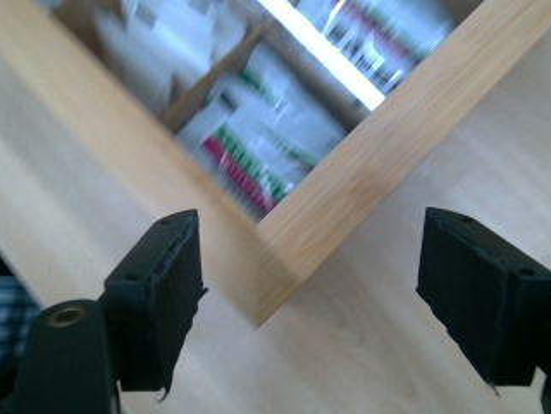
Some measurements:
Q1. If you measured straight from the spot at (384, 285) to the box @ (319, 233) with a ruler, what would you get? Answer in centimeters.
A1. Approximately 8.8 cm.

Q2. Given 6.4 cm, is the box @ (319, 233) nearer the camera than that?
A2. Nope.

Q3. Hey, which is nearer the camera, the spot at (9, 135) or the spot at (18, 28)?
A3. The spot at (18, 28).

